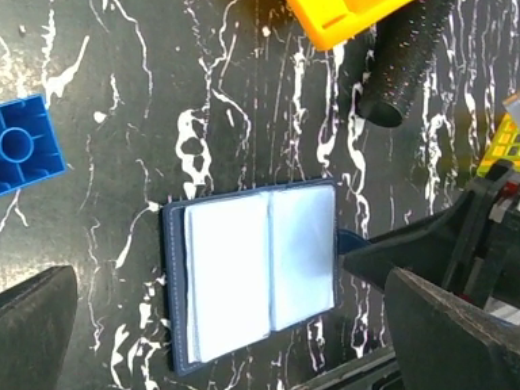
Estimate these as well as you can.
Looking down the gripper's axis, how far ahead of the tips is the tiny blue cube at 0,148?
7.1 centimeters.
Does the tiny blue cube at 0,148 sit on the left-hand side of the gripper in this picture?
Yes.
